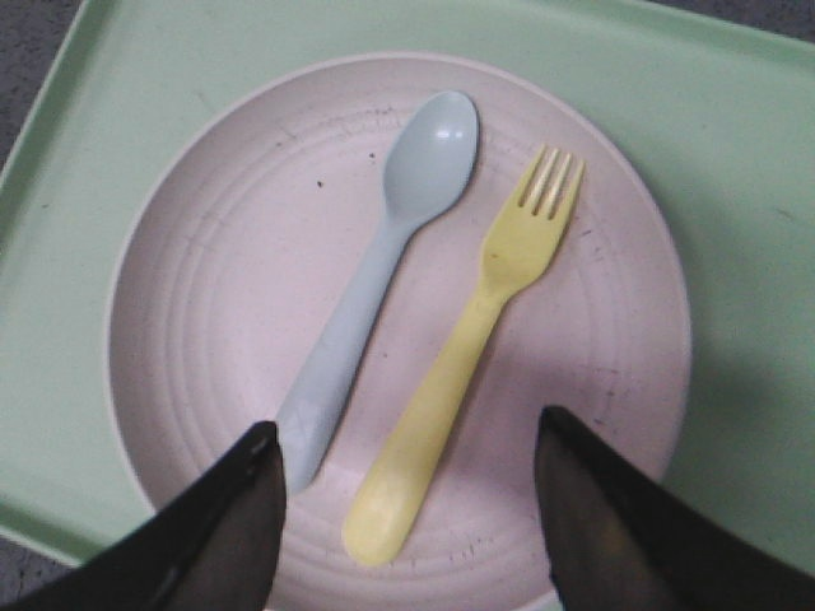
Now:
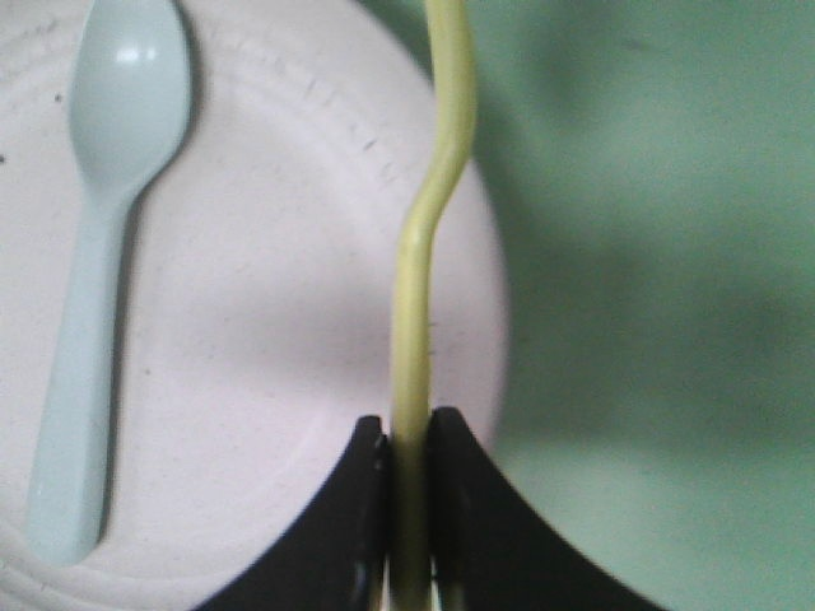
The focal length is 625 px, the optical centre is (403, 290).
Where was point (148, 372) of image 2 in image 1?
[385, 354]
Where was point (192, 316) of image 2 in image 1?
[428, 321]
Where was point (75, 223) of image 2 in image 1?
[361, 239]
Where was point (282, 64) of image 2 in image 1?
[540, 165]
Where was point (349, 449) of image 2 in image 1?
on the gripper
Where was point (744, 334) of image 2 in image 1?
out of view
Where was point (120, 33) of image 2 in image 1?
[438, 124]
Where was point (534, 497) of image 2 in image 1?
hidden
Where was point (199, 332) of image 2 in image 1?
[429, 334]
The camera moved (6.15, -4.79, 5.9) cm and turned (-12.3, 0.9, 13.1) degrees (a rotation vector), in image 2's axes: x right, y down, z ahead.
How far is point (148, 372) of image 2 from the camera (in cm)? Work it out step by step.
Match in image 1: (385, 354)
Lens distortion: small
Without the rotation = (385, 354) rotated by (12.3, -0.9, -13.1) degrees = (375, 224)
Parallax in x = 375 − 148 = 227 px
Pixels from centre = 375 − 403 = -28 px
Depth = (focal length × move right − pixels from centre × move ahead) ÷ parallax = (625 × 6.15 − (-28) × 5.9) ÷ 227 = (3843.75 − (-165.2)) ÷ 227 = 4008.95 ÷ 227 = 17.7 cm
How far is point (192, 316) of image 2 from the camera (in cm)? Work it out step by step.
Match in image 1: (428, 321)
Lens distortion: small
Without the rotation = (428, 321) rotated by (12.3, -0.9, -13.1) degrees = (409, 182)
Parallax in x = 409 − 192 = 217 px
Pixels from centre = 409 − 403 = 6 px
Depth = (focal length × move right − pixels from centre × move ahead) ÷ parallax = (625 × 6.15 − 6 × 5.9) ÷ 217 = (3843.75 − 35.4) ÷ 217 = 3808.35 ÷ 217 = 17.6 cm
